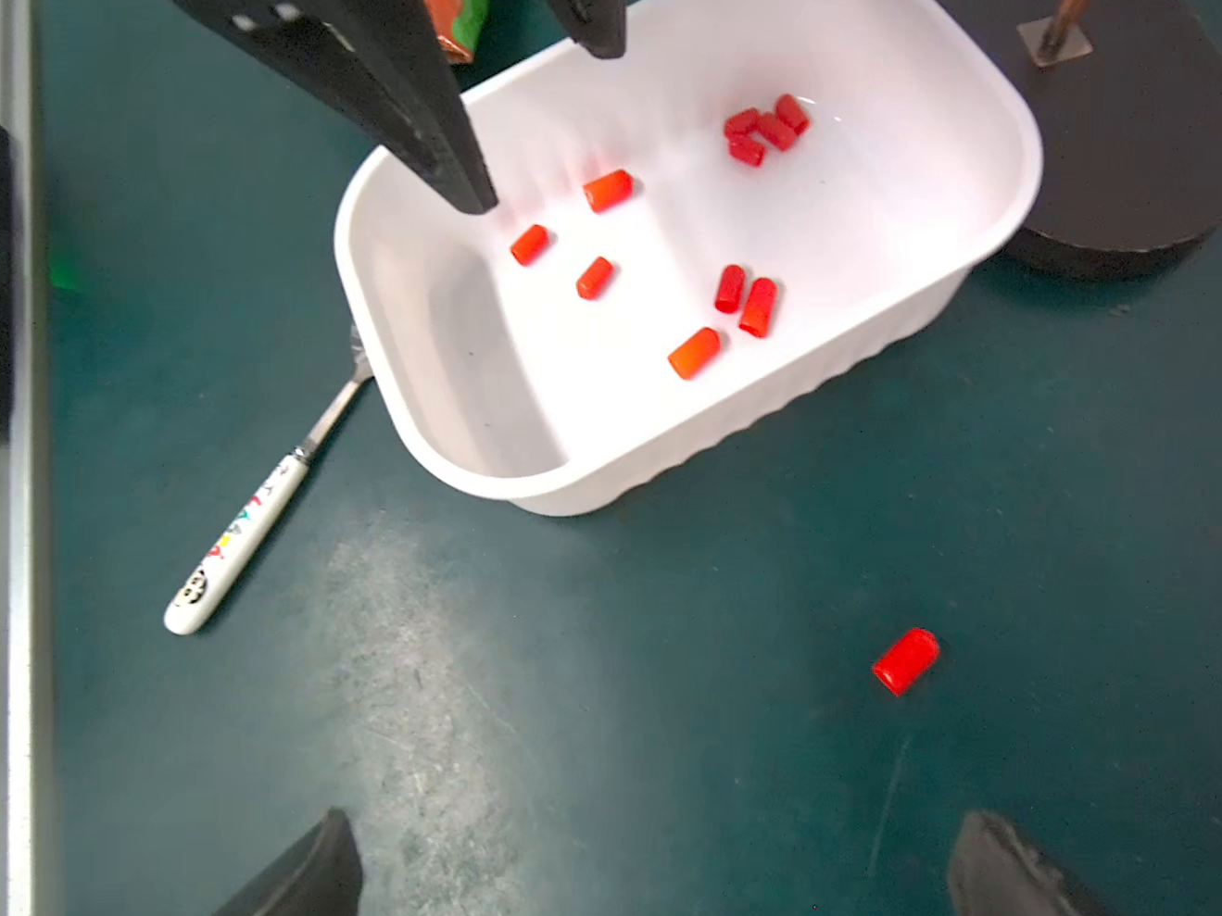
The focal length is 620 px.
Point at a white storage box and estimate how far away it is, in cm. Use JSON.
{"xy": [541, 405], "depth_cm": 28.8}
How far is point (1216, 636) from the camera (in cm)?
23.1
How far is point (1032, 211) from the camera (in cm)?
26.9
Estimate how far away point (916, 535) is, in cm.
25.4
